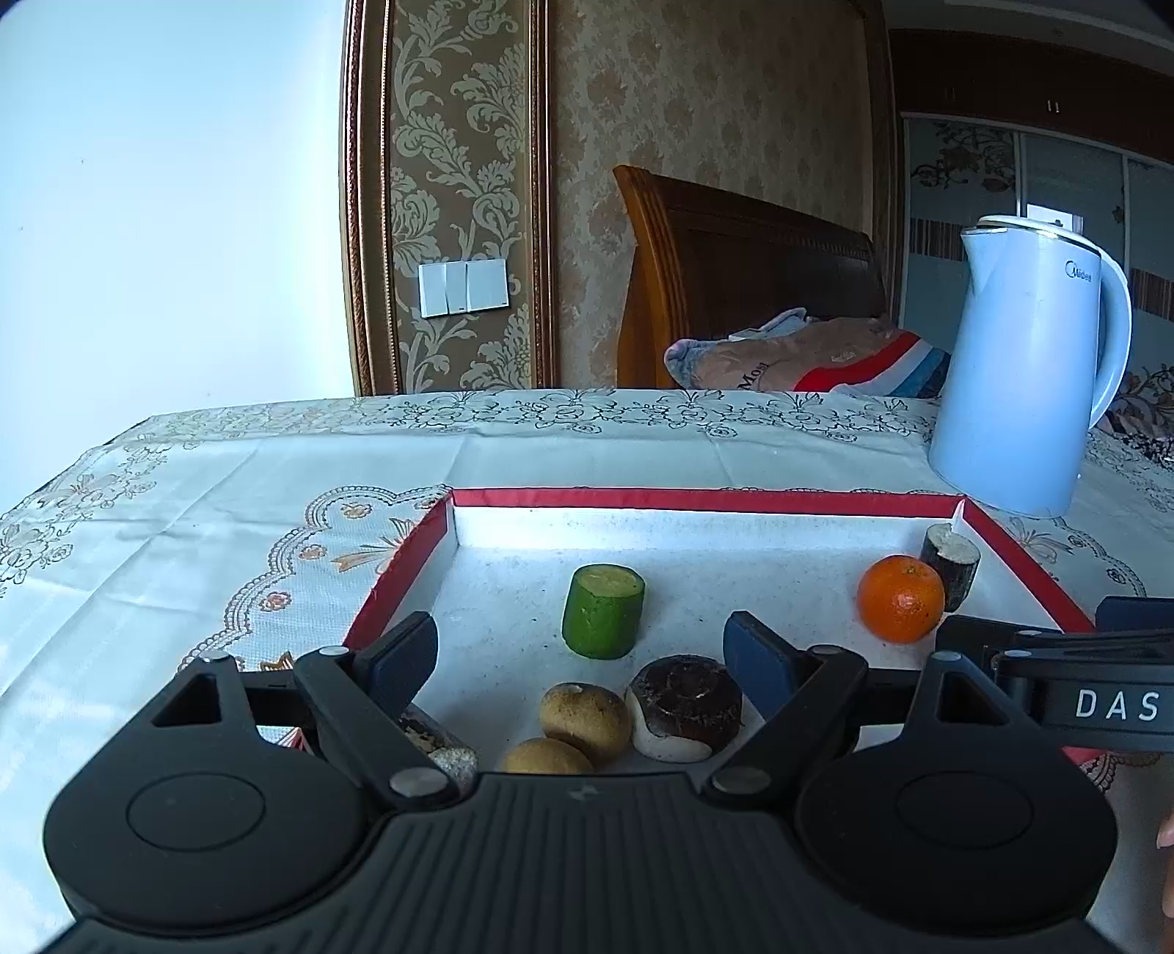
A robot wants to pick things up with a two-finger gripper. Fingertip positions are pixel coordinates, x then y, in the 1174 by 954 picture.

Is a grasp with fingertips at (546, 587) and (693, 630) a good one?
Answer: Yes

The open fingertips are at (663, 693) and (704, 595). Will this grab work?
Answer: No

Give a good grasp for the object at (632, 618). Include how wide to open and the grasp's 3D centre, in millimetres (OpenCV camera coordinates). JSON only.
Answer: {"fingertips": [[539, 622], [666, 625]], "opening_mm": 55, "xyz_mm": [9, 59, 235]}

